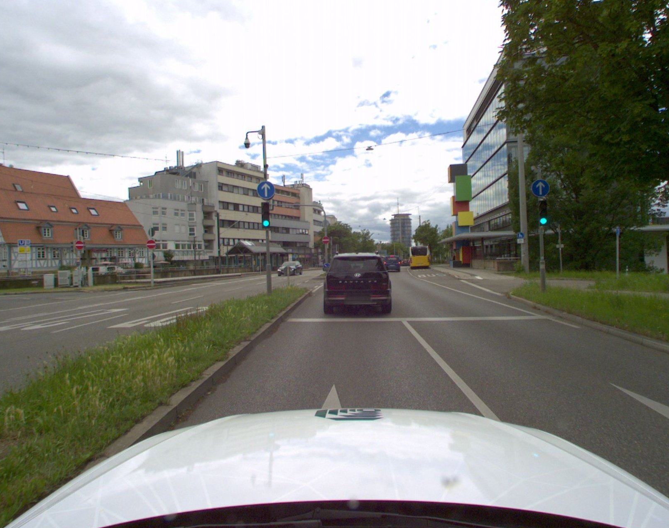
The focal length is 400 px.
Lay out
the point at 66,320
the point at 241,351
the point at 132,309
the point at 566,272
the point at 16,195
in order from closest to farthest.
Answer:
the point at 241,351 → the point at 66,320 → the point at 132,309 → the point at 566,272 → the point at 16,195

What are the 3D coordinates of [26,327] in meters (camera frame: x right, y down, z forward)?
(-7.74, 1.56, 10.35)

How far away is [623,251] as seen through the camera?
25328 millimetres

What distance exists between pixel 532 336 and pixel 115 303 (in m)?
15.5

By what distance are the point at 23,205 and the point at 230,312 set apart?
56487 mm

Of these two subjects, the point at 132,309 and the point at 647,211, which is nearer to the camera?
the point at 132,309

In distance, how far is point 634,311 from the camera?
882 centimetres

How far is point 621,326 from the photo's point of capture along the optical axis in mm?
7569

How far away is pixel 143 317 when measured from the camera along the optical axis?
37.5 feet

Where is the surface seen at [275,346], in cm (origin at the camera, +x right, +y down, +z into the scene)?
(-102, 143, 710)

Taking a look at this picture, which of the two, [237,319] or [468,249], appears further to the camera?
[468,249]

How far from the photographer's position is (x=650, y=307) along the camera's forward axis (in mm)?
9430

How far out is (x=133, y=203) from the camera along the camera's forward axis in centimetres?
7286

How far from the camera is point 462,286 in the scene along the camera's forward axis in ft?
68.2

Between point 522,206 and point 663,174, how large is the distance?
792 inches

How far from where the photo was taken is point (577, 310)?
9.57m

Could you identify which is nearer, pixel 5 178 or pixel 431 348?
pixel 431 348

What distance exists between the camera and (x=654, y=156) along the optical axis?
23.6 ft

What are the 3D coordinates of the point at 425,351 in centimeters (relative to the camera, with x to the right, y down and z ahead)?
(149, 140, 651)

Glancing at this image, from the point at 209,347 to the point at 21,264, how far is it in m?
47.6

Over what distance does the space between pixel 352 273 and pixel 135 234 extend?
5907cm

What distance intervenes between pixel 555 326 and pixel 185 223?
7689 cm

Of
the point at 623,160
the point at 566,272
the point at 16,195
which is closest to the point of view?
the point at 623,160
